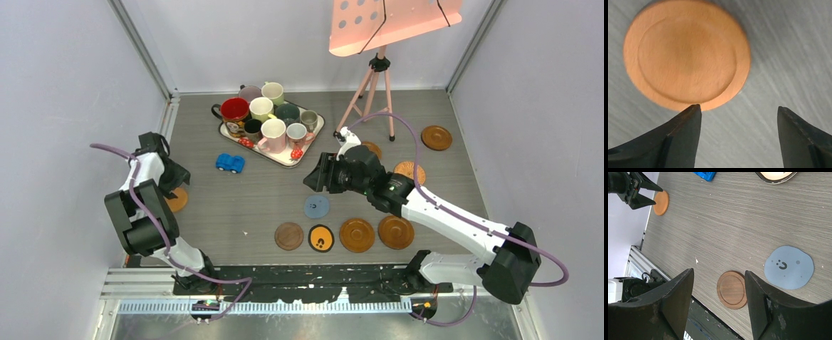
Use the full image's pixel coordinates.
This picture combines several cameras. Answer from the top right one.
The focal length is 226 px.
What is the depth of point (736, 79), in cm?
17.2
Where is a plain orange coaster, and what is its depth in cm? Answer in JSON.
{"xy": [687, 53], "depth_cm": 15.9}
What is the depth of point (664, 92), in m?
0.173
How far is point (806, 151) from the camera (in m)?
0.082
